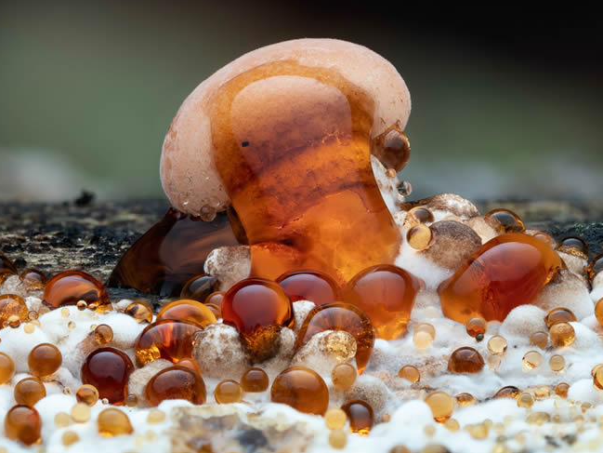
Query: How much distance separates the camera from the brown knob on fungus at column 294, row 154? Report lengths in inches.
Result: Around 2.2 inches.
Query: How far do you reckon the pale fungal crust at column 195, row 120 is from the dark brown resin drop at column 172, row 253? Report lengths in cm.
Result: Estimated: 0.6 centimeters.
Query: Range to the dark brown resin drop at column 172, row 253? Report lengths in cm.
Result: Estimated at 5.7 centimeters.
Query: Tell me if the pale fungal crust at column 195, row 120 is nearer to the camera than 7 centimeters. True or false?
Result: True.
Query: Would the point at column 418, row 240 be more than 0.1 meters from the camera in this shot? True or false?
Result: False.
